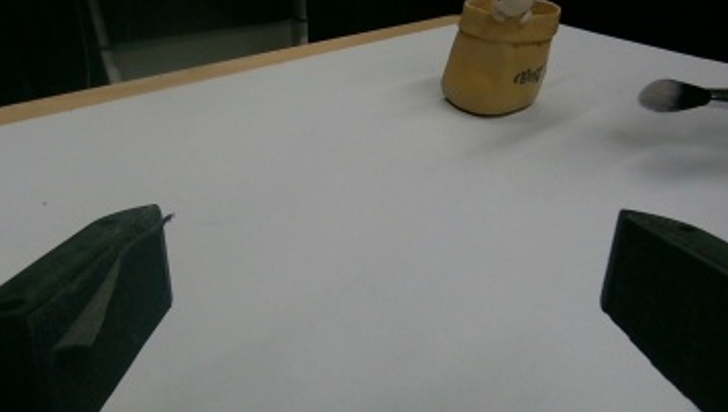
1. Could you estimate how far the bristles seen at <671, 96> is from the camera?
Measured from the camera, the bristles seen at <671, 96> is 11.5 in away.
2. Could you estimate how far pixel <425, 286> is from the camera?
Measured from the camera, pixel <425, 286> is 8.3 in away.
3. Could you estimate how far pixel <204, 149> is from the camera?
Measured from the camera, pixel <204, 149> is 11.9 in away.
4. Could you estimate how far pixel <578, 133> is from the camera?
Measured from the camera, pixel <578, 133> is 13.6 in away.
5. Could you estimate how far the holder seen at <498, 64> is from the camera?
Measured from the camera, the holder seen at <498, 64> is 13.2 in away.
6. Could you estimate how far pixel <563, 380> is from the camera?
Measured from the camera, pixel <563, 380> is 6.9 in away.
